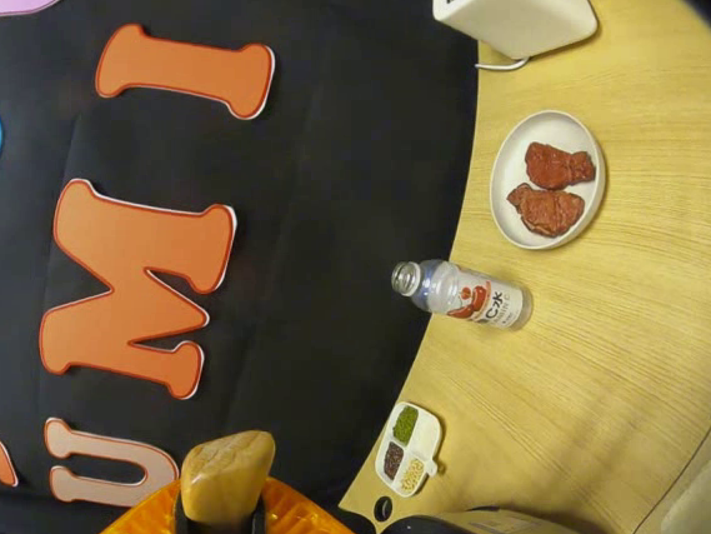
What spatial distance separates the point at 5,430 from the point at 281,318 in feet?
2.20

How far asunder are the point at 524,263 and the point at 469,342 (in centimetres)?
17.6

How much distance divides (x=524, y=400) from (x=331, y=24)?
0.74 meters

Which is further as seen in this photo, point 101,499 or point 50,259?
point 101,499

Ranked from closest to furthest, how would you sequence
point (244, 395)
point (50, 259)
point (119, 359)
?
point (50, 259) < point (119, 359) < point (244, 395)

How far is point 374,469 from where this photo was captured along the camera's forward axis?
30.51 inches

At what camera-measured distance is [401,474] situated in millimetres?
659

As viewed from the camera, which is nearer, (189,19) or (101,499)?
(189,19)

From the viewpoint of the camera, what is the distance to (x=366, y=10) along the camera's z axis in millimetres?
635

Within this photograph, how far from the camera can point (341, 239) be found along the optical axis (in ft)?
2.27

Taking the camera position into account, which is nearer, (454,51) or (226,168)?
(226,168)

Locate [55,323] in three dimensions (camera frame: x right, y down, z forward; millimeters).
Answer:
(-511, 106, 544)

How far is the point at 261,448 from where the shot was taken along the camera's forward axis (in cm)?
10.6

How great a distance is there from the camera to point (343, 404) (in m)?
0.76

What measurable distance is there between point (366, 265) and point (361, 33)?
49.5 cm

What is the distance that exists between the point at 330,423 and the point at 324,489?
231 mm

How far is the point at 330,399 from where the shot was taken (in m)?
0.75

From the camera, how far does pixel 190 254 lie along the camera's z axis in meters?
0.61

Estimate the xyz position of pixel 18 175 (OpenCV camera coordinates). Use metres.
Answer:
(-0.550, -0.201, 0.488)

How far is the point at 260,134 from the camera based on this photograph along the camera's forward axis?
0.62m

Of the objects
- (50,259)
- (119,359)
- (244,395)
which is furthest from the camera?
(244,395)

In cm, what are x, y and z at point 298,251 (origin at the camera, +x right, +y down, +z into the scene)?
(-9.6, -2.9, 67.1)

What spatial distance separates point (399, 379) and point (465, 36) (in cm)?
81.9
